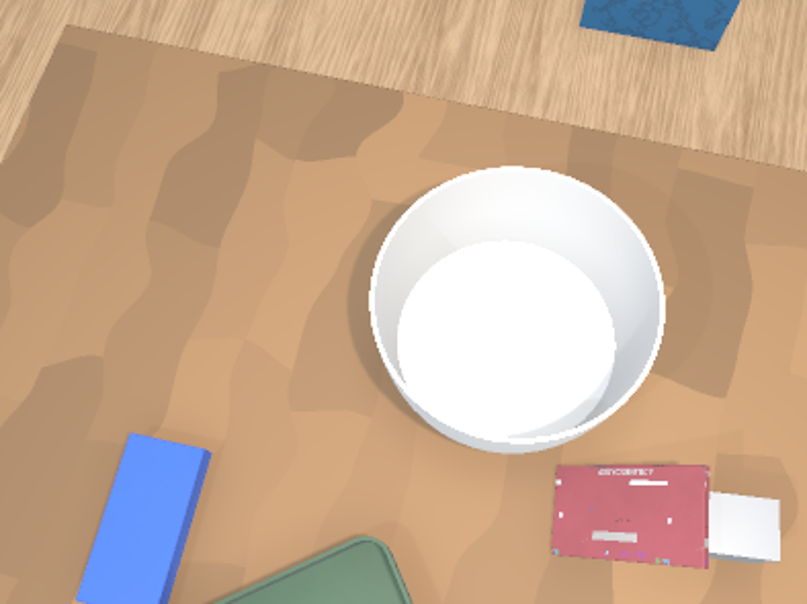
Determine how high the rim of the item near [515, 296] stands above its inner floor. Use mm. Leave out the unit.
107
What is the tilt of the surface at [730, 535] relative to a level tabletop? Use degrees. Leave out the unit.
0
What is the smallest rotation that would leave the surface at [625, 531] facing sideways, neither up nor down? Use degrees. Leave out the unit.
47
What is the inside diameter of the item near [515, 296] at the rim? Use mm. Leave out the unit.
201
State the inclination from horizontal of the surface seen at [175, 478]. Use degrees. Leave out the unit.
0
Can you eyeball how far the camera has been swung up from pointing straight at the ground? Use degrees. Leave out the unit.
20
